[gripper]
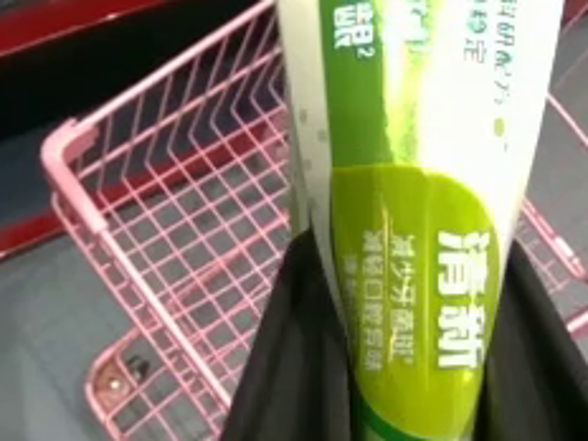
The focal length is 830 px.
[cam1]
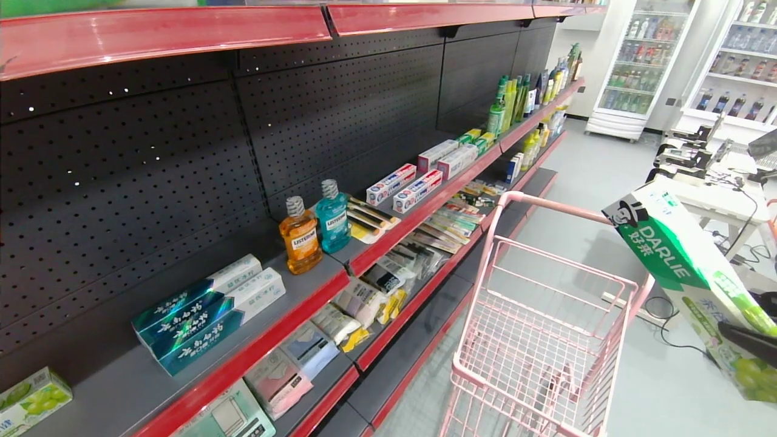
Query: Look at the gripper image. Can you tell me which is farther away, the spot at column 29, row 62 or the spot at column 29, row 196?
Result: spot at column 29, row 196
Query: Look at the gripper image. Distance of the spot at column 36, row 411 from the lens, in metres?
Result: 1.21
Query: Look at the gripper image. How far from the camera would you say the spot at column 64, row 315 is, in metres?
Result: 1.26
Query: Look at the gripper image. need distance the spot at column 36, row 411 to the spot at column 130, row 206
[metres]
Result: 0.34
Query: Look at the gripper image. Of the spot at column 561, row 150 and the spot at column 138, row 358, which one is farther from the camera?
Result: spot at column 561, row 150
